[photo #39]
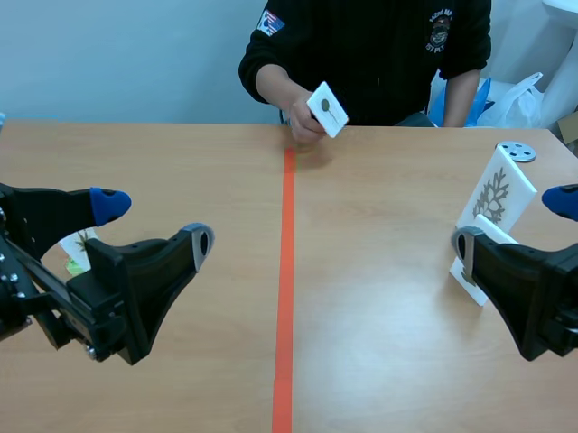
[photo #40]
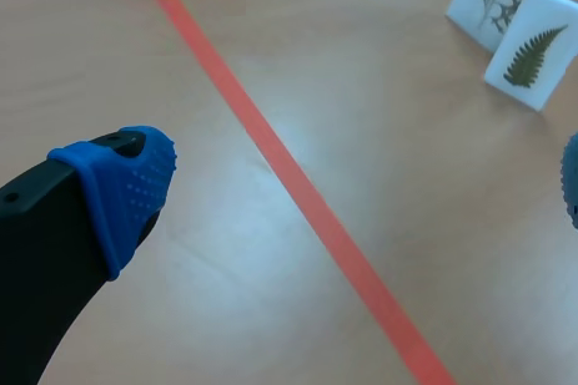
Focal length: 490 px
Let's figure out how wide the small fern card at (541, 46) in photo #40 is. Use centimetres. Side to side, the width of the small fern card at (541, 46) in photo #40 is about 6.2 cm.
